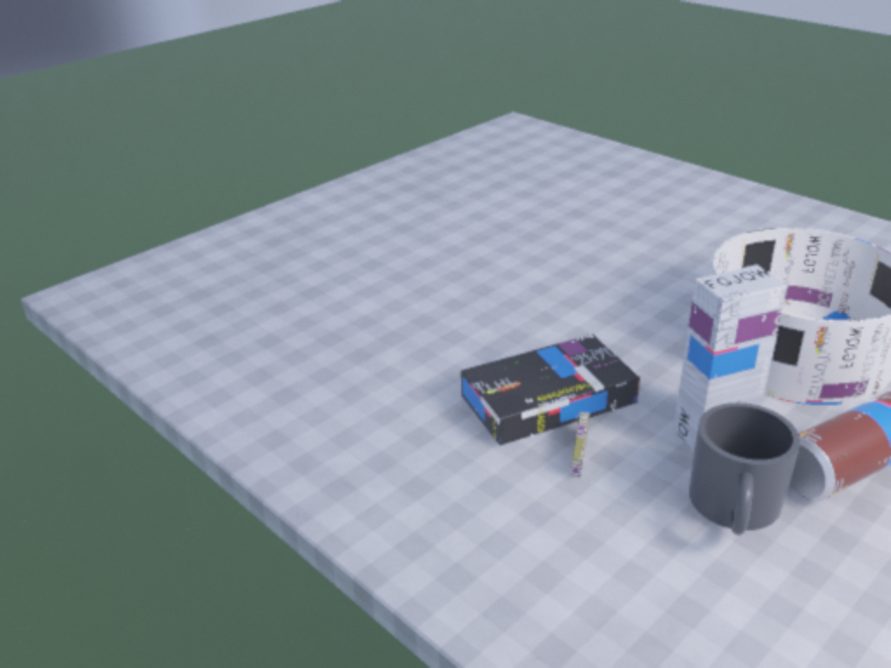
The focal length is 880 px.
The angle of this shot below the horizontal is 33°.
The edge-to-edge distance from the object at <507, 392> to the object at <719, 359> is 2 inches.
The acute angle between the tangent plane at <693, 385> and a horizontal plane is 90°.
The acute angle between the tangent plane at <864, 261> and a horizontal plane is 90°.
